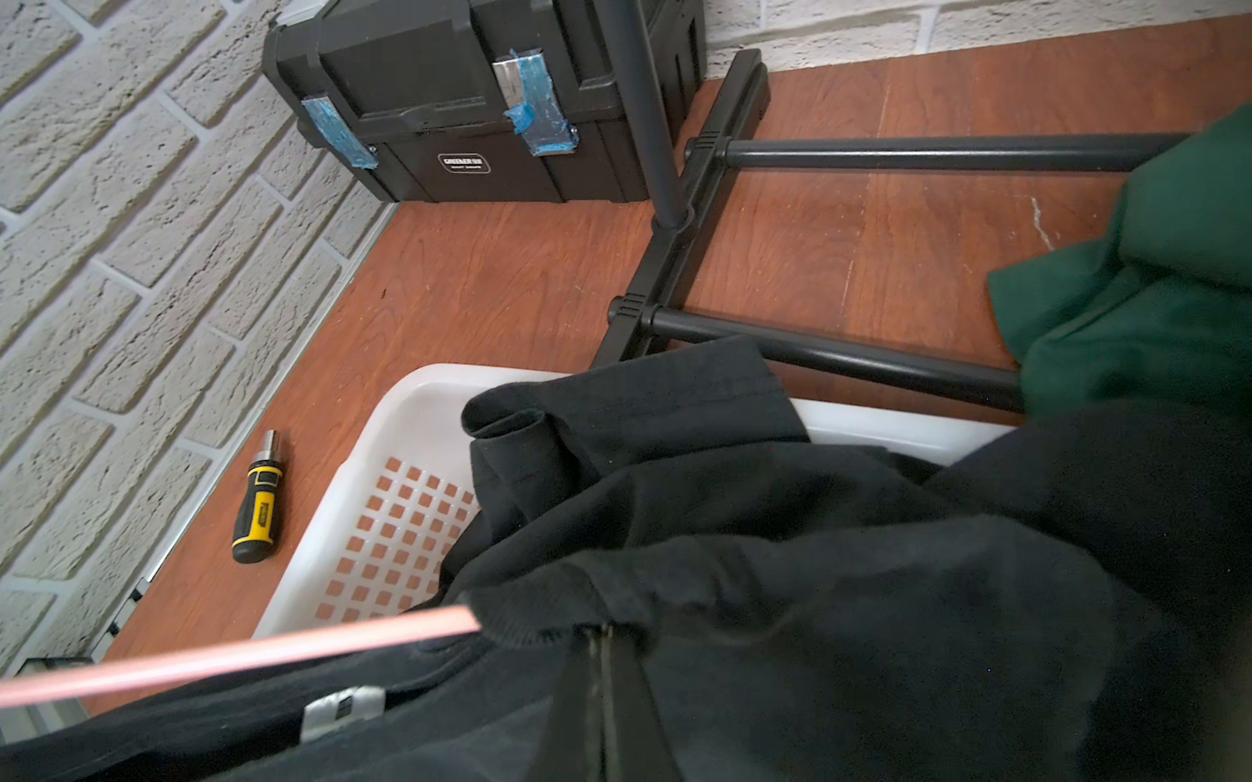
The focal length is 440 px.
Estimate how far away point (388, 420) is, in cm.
24.2
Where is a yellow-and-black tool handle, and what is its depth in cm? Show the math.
Position in the image: (254, 544)
Endpoints: (252, 563), (266, 432)
Apparent span = √((266 − 252)² + (563 − 432)²) = 132 px
True span ≈ 11.8 cm
Depth = focal length × true span ÷ apparent span = 440 × 11.8 ÷ 132 = 39.3 cm
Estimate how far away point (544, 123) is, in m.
0.348
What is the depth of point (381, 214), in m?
0.642
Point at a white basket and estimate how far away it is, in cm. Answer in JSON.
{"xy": [398, 506], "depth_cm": 25.4}
